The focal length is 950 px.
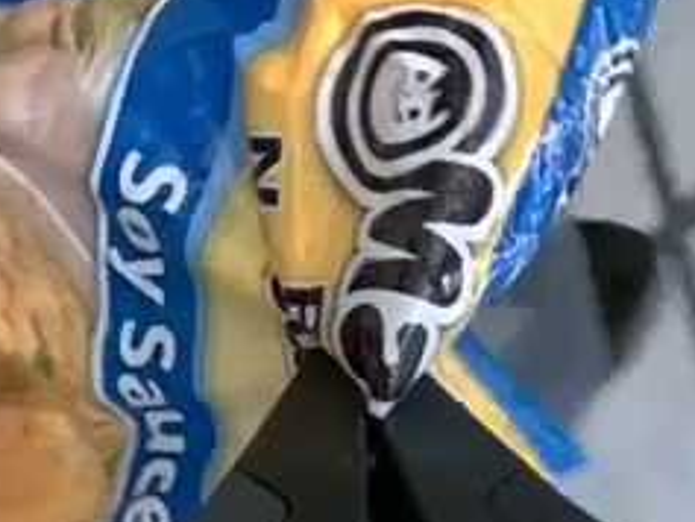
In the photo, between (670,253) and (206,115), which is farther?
(670,253)

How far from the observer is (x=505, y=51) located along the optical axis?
99 mm

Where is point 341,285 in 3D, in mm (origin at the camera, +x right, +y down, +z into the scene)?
(-1, 3, 99)

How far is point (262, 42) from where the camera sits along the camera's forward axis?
107mm

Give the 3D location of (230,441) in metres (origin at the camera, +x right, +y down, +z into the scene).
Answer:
(-0.015, 0.022, 0.116)

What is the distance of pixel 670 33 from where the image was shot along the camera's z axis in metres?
1.733

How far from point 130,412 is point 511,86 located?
0.206ft

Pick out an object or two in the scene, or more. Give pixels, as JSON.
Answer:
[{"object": "blue-and-yellow plastic soy-sauce ramen packet", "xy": [265, 200]}]

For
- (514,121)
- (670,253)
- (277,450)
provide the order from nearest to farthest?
(277,450) → (514,121) → (670,253)

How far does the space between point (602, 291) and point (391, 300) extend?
19.0cm

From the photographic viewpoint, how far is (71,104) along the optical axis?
11.8cm

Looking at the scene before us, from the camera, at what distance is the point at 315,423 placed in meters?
0.084

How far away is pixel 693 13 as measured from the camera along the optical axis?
1.779 meters

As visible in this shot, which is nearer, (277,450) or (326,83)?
(277,450)

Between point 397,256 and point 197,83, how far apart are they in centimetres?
3.4

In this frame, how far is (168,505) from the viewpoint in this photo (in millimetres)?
119

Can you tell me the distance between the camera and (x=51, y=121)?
0.119 metres

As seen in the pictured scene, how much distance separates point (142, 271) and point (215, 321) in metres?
0.011
